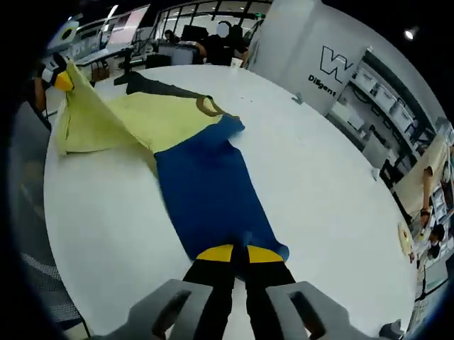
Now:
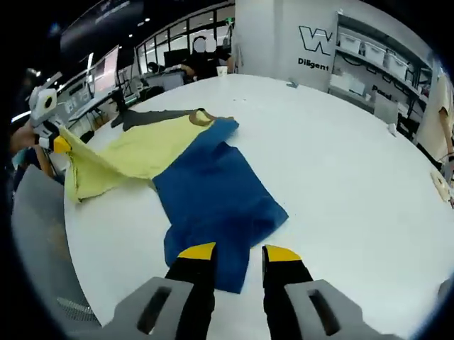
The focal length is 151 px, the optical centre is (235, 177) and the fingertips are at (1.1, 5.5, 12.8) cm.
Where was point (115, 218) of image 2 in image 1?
[102, 184]
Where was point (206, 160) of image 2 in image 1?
[209, 153]
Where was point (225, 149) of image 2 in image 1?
[228, 148]
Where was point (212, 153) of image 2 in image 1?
[216, 148]
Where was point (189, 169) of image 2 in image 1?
[192, 156]
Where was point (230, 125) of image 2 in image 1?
[236, 125]
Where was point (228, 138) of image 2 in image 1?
[232, 137]
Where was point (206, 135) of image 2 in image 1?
[214, 129]
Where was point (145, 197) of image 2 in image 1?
[138, 170]
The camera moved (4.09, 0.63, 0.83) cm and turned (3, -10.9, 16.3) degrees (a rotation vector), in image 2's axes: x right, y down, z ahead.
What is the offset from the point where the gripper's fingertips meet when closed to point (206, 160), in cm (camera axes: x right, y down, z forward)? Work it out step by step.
Same point in image 1: (209, 153)
Lens distortion: small
Without the rotation = (209, 153) rotated by (-3, 10.9, -16.3) degrees = (233, 165)
Disparity in x = 233 - 206 = 27 px
Pixels from centre = 233 - 235 = -2 px
Depth = (focal length * move right - pixels from centre * move ahead) / disparity = (151 * 4.09 - (-2) * 0.83) / 27 = (617.59 - (-1.66)) / 27 = 619.25 / 27 = 22.9 cm
Right of the camera = (x - centre x) * depth / focal length = (206 - 235) * 22.9 / 151 = -4.4 cm
Down from the camera = (y - centre y) * depth / focal length = (160 - 177) * 22.9 / 151 = -2.6 cm
Offset = (right, down, depth) - fingertips = (-4.4, -2.6, 22.9) - (1.1, 5.5, 12.8) = (-5.5, -8.1, 10.1) cm
Between the fingers? no
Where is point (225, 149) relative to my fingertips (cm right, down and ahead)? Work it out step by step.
Same point in image 1: (228, 148)
Lens distortion: small
Without the rotation = (228, 148) rotated by (-3, 10.9, -16.3) degrees = (250, 155)
Disparity in x = 250 - 225 = 25 px
Pixels from centre = 250 - 235 = 15 px
Depth = (focal length * move right - pixels from centre * move ahead) / disparity = (151 * 4.09 - 15 * 0.83) / 25 = (617.59 - 12.45) / 25 = 605.14 / 25 = 24.2 cm
Right of the camera = (x - centre x) * depth / focal length = (225 - 235) * 24.2 / 151 = -1.6 cm
Down from the camera = (y - centre y) * depth / focal length = (149 - 177) * 24.2 / 151 = -4.5 cm
Offset = (right, down, depth) - fingertips = (-1.6, -4.5, 24.2) - (1.1, 5.5, 12.8) = (-2.7, -10.0, 11.4) cm
Between the fingers? no
